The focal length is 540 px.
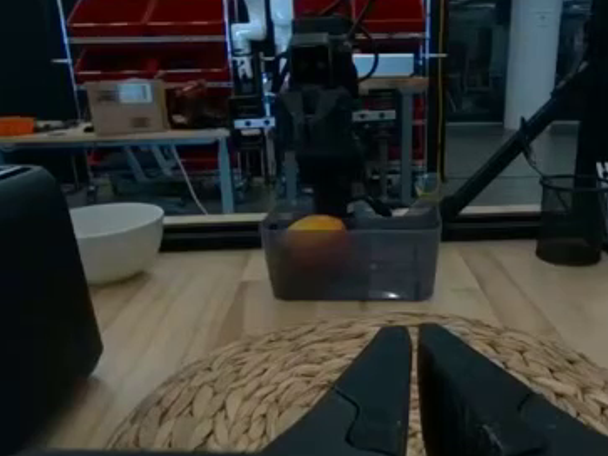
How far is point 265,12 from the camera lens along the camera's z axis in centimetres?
261.7

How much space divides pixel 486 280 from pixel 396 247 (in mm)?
135

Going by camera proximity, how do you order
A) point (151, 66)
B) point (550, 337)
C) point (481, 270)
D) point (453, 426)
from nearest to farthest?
point (453, 426) → point (550, 337) → point (481, 270) → point (151, 66)

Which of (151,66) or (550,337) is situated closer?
(550,337)

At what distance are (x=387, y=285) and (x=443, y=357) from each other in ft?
1.618

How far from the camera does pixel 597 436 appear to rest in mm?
58

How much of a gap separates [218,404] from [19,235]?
0.578 ft

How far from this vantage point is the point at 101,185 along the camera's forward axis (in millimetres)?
4030

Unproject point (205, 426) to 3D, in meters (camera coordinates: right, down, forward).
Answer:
(-0.067, 0.137, 0.377)

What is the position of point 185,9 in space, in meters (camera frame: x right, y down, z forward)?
(-0.757, -1.420, 3.729)

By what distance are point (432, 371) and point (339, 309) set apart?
0.482 m

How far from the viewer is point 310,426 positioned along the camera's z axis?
64 millimetres

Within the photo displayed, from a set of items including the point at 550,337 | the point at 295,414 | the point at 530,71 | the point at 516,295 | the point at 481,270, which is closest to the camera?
the point at 295,414

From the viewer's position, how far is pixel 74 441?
15.17 inches

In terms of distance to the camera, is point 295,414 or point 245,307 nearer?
point 295,414

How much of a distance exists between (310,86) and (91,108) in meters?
2.425

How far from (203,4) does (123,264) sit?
11.278 feet

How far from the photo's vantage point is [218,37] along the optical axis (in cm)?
368.9

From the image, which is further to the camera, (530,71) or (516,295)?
(530,71)

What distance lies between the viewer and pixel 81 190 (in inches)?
158.97

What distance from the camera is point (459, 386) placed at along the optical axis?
74mm

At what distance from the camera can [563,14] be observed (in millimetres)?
4438

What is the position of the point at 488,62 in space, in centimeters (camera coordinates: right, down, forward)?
(160.5, -143.3, 462.1)
